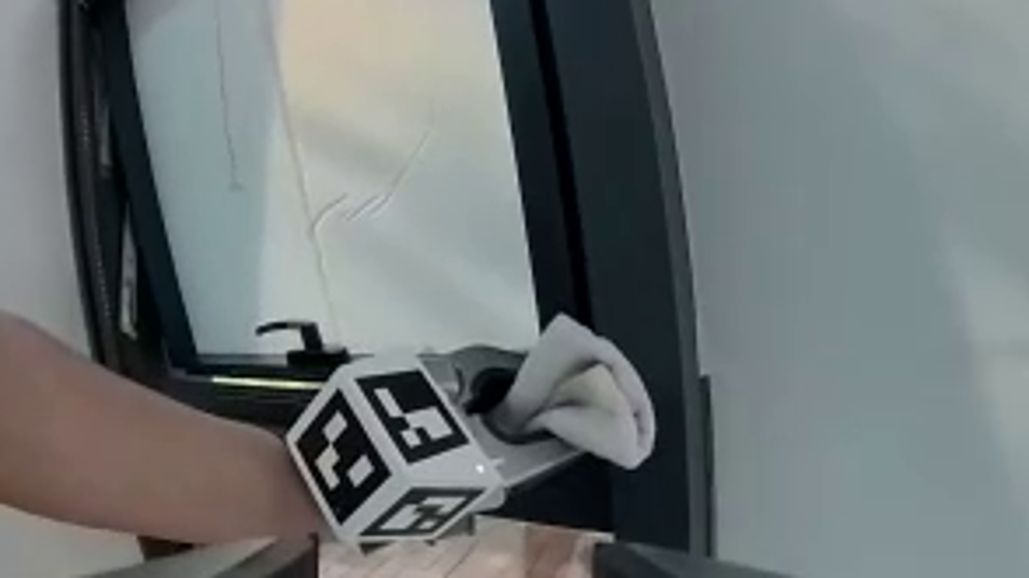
Input: What does the white cloth near (x=582, y=394) measure lengthwise? Tell me briefly.
Output: Along its longest axis, the white cloth near (x=582, y=394) measures 9.7 cm.
Input: how wide would u say the white cloth near (x=582, y=394) is
Tell me briefly.
Output: The physical width of the white cloth near (x=582, y=394) comes out to 6.6 cm.
Input: Depth of the white cloth near (x=582, y=394) from the viewer? Tell me briefly.
Output: The white cloth near (x=582, y=394) is at a depth of 32.3 cm.
